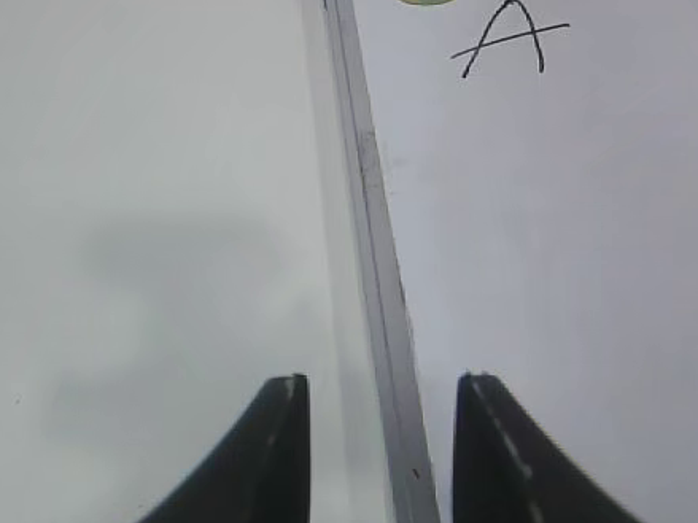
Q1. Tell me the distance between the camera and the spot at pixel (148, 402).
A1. Its depth is about 34.8 centimeters.

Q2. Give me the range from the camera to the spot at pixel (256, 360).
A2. About 35.7 centimeters.

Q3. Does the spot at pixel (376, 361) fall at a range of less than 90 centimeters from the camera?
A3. yes

